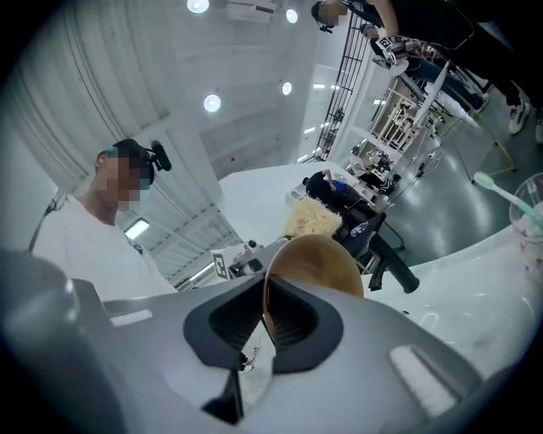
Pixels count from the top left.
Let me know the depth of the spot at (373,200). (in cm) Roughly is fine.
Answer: 341
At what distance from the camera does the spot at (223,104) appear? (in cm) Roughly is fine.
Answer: 389
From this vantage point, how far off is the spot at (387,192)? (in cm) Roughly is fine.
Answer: 244
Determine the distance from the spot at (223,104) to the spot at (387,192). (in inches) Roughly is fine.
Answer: 238
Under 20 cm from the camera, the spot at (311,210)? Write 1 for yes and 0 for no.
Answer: 1
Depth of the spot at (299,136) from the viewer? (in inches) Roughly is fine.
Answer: 288
